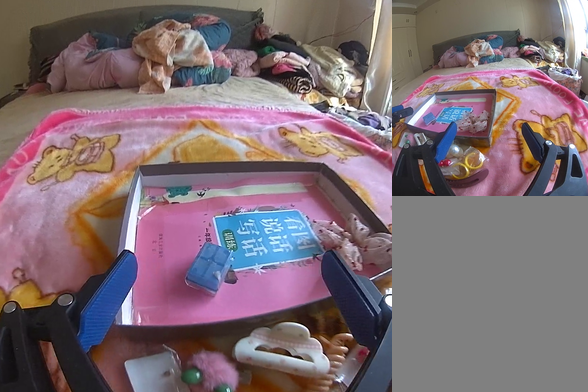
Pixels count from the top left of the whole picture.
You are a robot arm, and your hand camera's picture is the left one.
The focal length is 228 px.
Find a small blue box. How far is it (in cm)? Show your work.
Location: (208, 269)
Endpoints: (193, 260), (226, 275)
Size in the image = √((226 − 193)² + (275 − 260)²) = 36 px
Actual size ≈ 3.2 cm
Depth = focal length × actual size ÷ size in the image = 228 × 3.2 ÷ 36 = 20.3 cm
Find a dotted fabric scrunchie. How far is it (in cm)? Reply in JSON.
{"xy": [369, 240], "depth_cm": 22.4}
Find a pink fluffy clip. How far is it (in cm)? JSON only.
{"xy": [213, 369], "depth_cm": 11.7}
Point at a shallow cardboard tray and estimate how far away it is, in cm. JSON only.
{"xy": [129, 214], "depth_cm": 22.8}
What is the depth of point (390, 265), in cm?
21.1
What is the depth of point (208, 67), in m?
1.036
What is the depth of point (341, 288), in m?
0.083
